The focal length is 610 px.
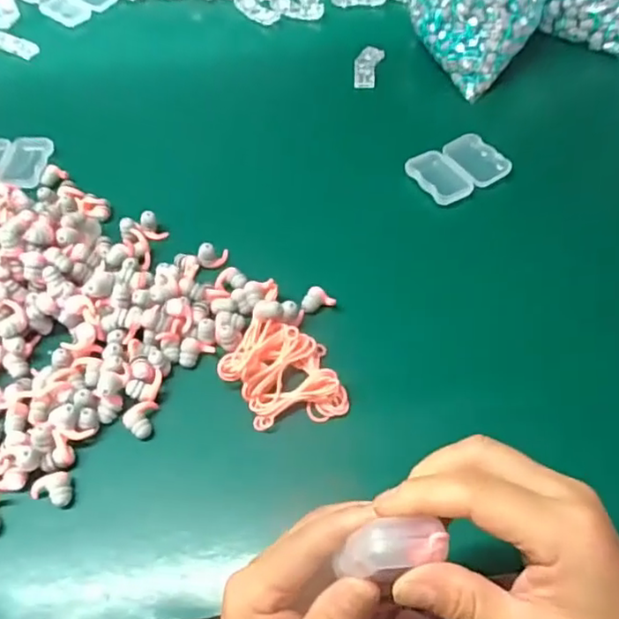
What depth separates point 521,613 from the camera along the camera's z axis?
0.23 metres

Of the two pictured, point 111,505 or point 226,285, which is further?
point 226,285

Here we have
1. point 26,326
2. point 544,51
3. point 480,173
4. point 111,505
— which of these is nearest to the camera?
point 111,505

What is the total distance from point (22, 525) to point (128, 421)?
8.2cm

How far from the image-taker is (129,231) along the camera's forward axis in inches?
18.38

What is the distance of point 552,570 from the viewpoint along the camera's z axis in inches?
8.67

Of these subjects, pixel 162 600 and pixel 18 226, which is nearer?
pixel 162 600

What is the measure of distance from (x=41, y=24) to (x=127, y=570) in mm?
592

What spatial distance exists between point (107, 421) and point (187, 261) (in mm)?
134

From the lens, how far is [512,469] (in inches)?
9.65

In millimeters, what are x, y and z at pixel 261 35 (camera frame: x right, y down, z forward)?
(-53, -303, 673)

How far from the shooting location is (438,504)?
23.7 centimetres

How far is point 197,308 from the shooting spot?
0.43 meters

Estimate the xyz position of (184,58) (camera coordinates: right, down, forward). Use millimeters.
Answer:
(-139, -279, 677)

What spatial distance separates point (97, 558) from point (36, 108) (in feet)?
1.53

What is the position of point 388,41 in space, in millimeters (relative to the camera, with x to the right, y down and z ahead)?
(85, -288, 655)

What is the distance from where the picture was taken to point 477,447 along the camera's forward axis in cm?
25.3

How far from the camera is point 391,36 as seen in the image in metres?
0.66

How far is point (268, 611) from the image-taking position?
0.876 feet

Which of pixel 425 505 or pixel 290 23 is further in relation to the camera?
pixel 290 23

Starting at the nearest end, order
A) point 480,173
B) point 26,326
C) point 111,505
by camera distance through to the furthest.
point 111,505
point 26,326
point 480,173

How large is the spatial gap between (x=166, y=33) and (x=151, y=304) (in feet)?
1.34

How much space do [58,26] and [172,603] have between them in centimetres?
60.8
